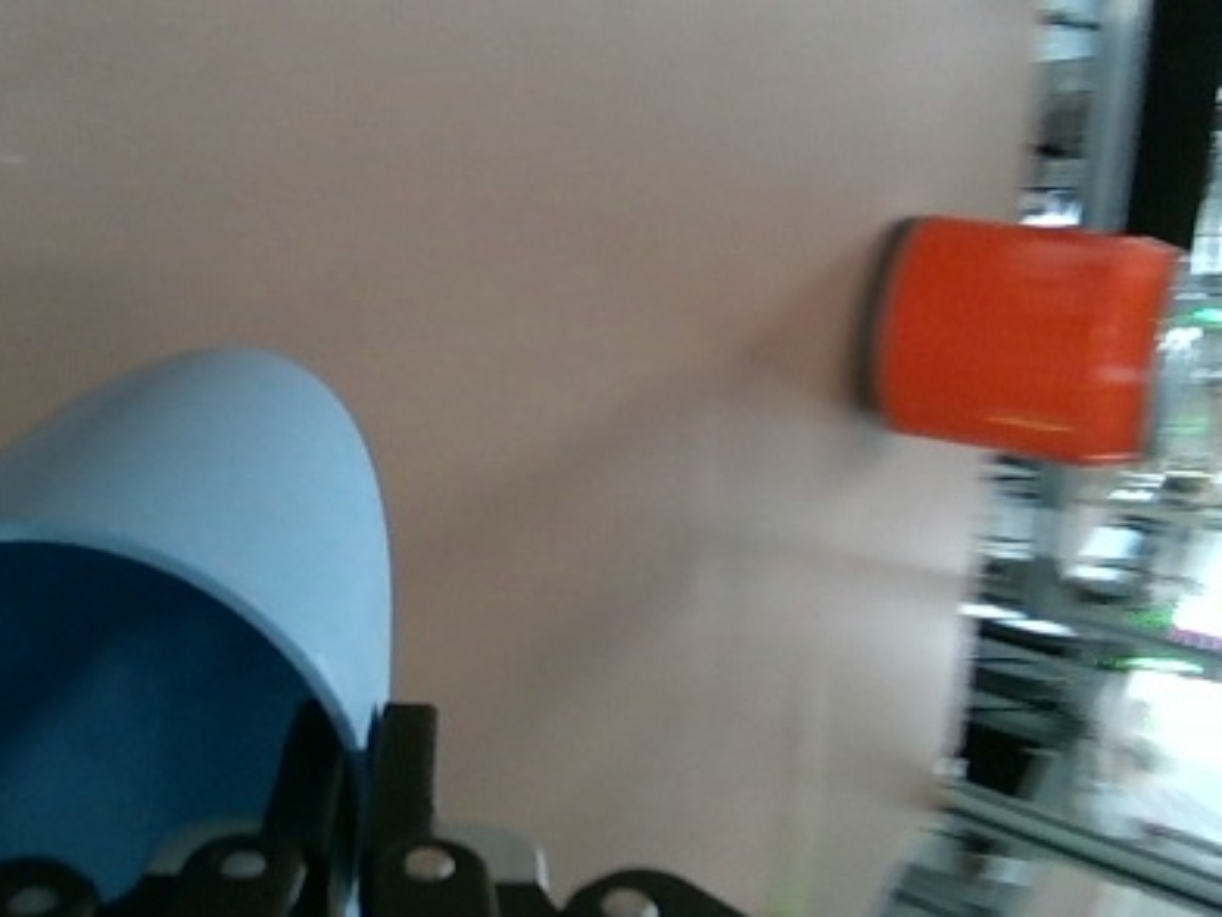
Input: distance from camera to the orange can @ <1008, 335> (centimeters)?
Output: Depth: 86.0 centimeters.
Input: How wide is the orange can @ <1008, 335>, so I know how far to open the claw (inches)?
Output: Around 7.6 inches across.
